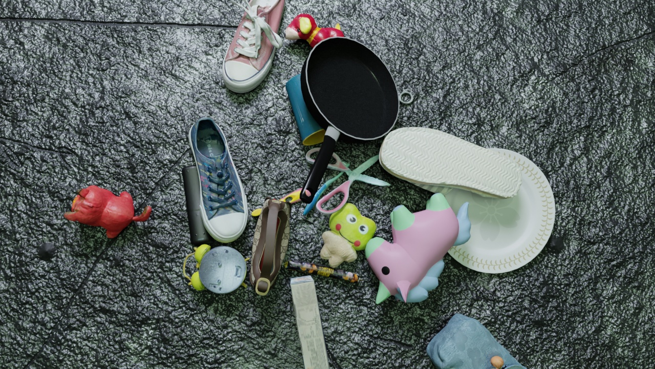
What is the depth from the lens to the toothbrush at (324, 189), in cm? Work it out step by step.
Edges: (342, 171), (302, 215)
True size across the line of sight ≈ 11.3 cm
Size in pixels = √((342 − 302)² + (215 − 171)²) = 59 px
Focal length ≈ 470 px
Distance from the camera = focal length × true size ÷ size in pixels = 470 × 11.3 ÷ 59 = 90.0 cm
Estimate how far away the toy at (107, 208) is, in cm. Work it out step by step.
Edges: (79, 191), (145, 220)
True size across the line of sight ≈ 12.6 cm
Size in pixels = √((145 − 79)² + (220 − 191)²) = 72 px
Distance from the camera = focal length × true size ÷ size in pixels = 470 × 12.6 ÷ 72 = 82.2 cm
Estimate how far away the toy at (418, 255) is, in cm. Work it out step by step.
Edges: (446, 199), (375, 303)
True size across the line of sight ≈ 22.7 cm
Size in pixels = √((446 − 375)² + (303 − 199)²) = 126 px
Distance from the camera = focal length × true size ÷ size in pixels = 470 × 22.7 ÷ 126 = 84.7 cm
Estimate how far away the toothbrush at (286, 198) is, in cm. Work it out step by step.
Edges: (251, 216), (300, 192)
True size across the line of sight ≈ 10.4 cm
Size in pixels = √((300 − 251)² + (216 − 192)²) = 55 px
Distance from the camera = focal length × true size ÷ size in pixels = 470 × 10.4 ÷ 55 = 88.9 cm
